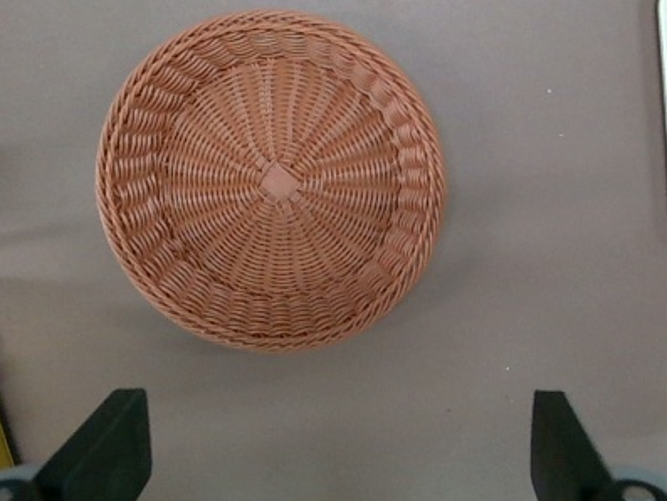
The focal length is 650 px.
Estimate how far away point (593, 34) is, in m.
0.588
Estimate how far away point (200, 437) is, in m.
0.645
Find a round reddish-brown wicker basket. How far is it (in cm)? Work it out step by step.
Pixel: (273, 175)
Edge pixels: (98, 181), (444, 181)
Size in the image = 444 - 98 = 346 px
Physical size ~ 28.8 cm
Depth = focal length * physical size / size in the image = 650 * 28.8 / 346 = 54.1 cm
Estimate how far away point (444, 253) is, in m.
0.621
